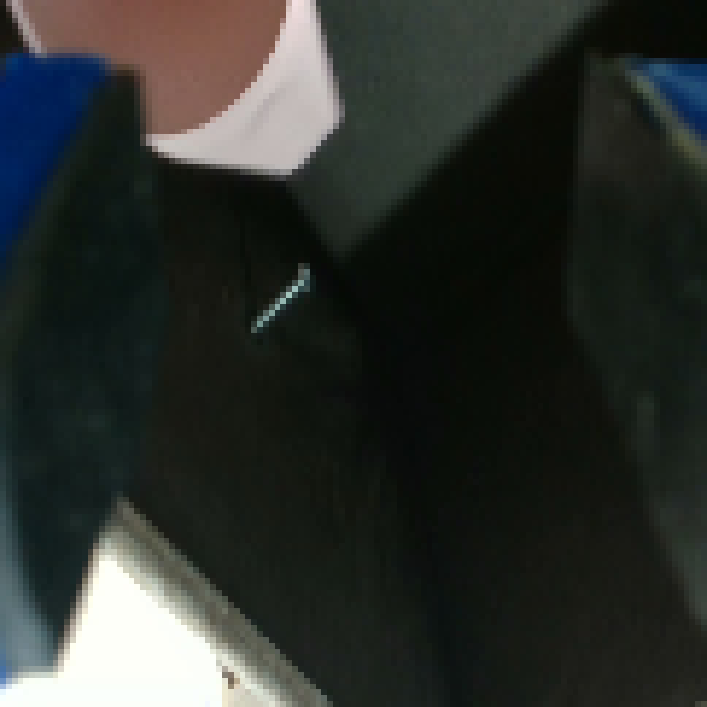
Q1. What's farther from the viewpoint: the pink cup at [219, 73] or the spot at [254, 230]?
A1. The spot at [254, 230]

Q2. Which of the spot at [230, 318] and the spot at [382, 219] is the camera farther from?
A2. The spot at [382, 219]

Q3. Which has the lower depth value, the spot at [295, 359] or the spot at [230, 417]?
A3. The spot at [230, 417]

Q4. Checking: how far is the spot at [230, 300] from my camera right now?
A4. 24.6 cm

